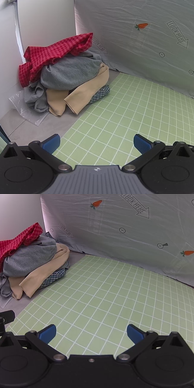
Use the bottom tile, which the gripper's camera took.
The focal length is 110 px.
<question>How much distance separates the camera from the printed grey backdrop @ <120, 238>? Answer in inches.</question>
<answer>19.2</answer>
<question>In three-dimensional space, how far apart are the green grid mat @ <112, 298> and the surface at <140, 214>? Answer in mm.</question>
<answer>356</answer>
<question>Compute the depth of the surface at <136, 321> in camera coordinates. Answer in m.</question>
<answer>0.322</answer>
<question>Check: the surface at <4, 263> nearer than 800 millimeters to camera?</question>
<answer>Yep.</answer>
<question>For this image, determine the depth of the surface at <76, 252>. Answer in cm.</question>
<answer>70.7</answer>
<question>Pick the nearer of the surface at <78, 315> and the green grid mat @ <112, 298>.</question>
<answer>surface at <78, 315></answer>
